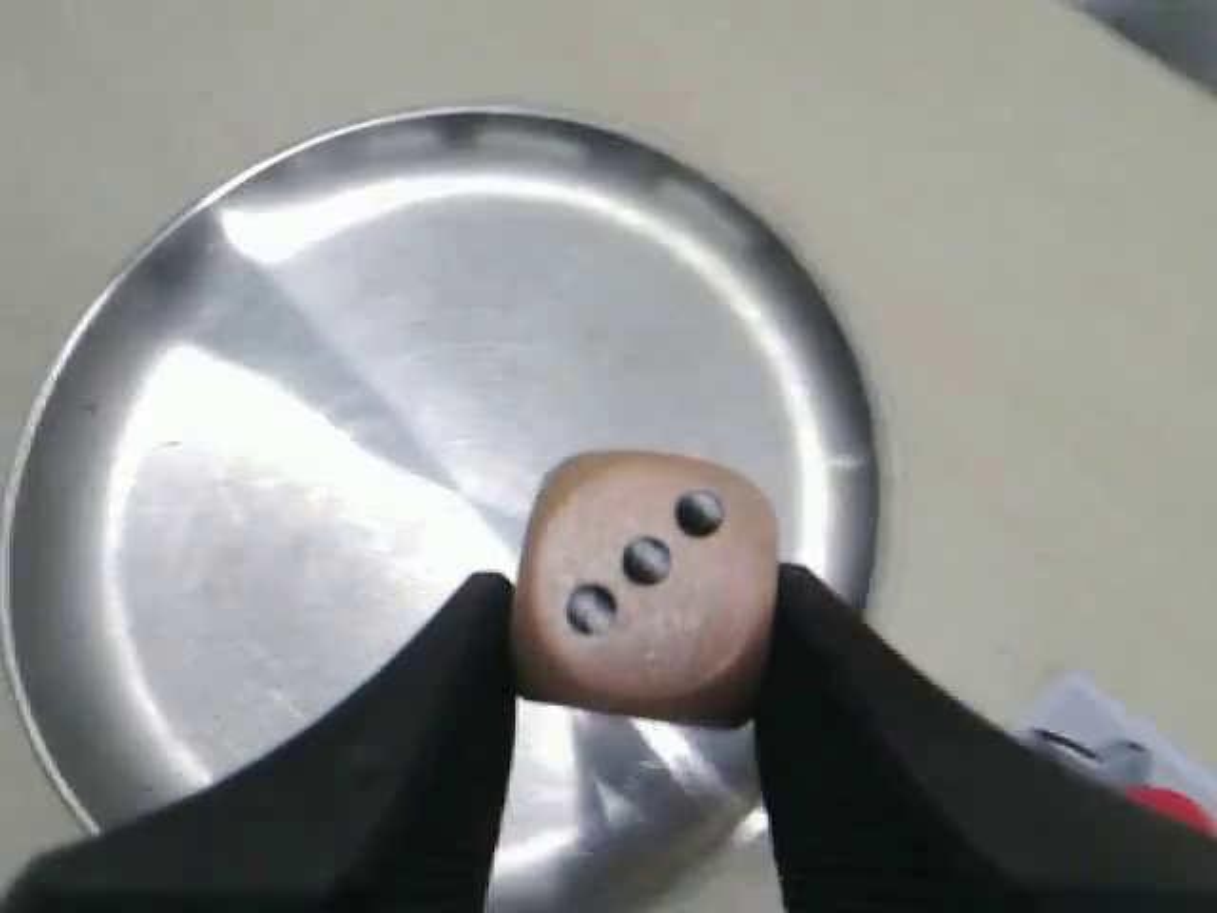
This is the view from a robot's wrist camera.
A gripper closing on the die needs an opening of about 29 mm.
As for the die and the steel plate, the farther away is the steel plate.
